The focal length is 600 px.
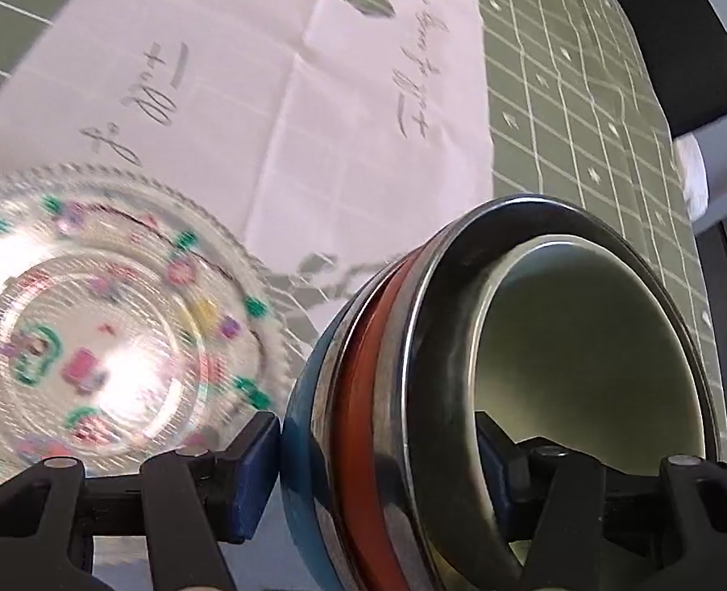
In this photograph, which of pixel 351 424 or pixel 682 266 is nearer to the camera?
pixel 351 424

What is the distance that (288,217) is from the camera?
30.2 cm

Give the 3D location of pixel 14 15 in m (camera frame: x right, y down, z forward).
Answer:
(-0.193, -0.152, 0.263)

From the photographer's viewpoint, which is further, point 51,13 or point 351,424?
point 51,13

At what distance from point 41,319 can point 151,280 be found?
0.048m

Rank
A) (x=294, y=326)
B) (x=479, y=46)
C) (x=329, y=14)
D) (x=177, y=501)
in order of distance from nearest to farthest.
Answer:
(x=177, y=501)
(x=294, y=326)
(x=329, y=14)
(x=479, y=46)

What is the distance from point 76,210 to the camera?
22.1 cm

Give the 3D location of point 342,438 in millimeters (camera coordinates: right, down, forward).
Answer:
(-4, 27, 113)

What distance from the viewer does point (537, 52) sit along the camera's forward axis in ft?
1.841

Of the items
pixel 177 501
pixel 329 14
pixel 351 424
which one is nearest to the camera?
pixel 177 501

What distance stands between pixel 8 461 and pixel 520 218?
0.177m

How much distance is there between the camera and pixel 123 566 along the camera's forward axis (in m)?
0.190

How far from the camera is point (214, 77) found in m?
0.318

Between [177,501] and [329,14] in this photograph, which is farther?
[329,14]

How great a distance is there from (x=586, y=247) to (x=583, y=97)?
48.6 centimetres

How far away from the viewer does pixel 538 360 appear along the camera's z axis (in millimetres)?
176

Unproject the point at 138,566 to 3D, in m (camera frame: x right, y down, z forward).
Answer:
(-0.083, 0.100, 0.194)

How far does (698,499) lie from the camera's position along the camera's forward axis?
0.078 meters

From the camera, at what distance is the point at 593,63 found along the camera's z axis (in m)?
0.625

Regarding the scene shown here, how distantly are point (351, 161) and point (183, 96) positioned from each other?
0.341 feet

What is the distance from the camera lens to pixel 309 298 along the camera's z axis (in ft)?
0.943

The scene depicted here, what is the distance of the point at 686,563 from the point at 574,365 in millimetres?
117

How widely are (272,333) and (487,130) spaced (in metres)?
0.271
